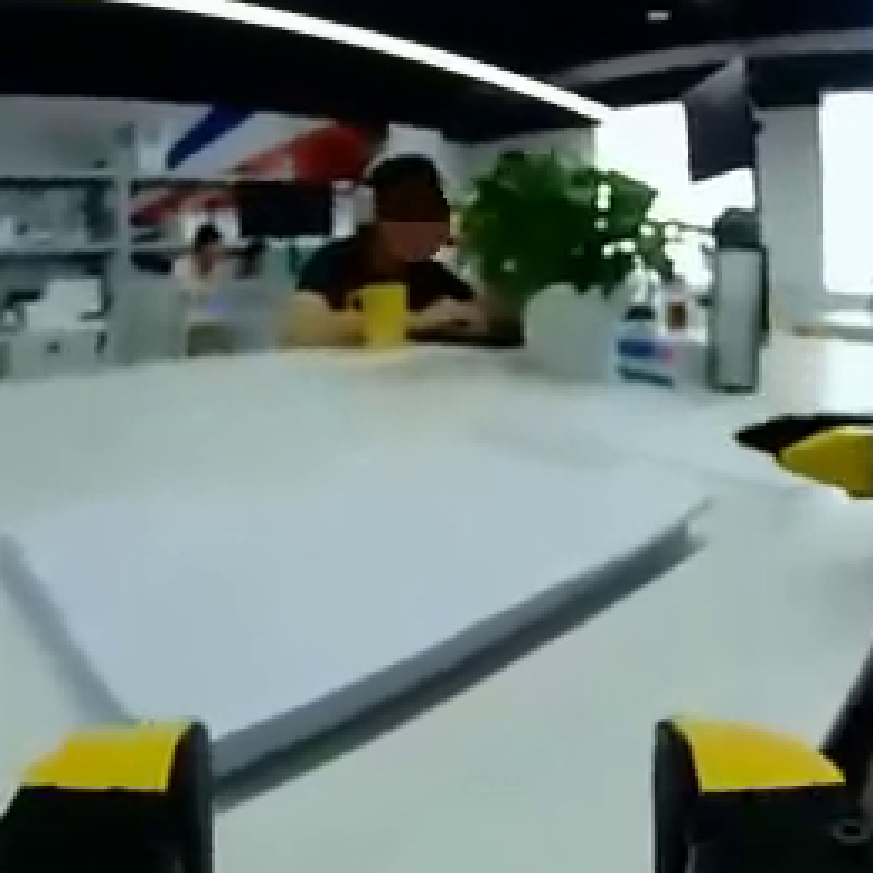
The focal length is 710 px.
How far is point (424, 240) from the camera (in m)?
1.48
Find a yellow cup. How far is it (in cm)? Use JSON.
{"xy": [384, 313], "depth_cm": 135.6}
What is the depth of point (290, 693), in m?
0.19
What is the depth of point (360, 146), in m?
6.05
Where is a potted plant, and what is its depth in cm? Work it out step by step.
Location: (559, 233)
Edge pixels: (466, 204), (621, 291)
Size in the image = √((621 - 466)² + (291 - 204)²) = 178 px
Actual size ≈ 24.8 cm
Distance = focal length × actual size / size in the image = 710 × 24.8 / 178 = 98.9 cm
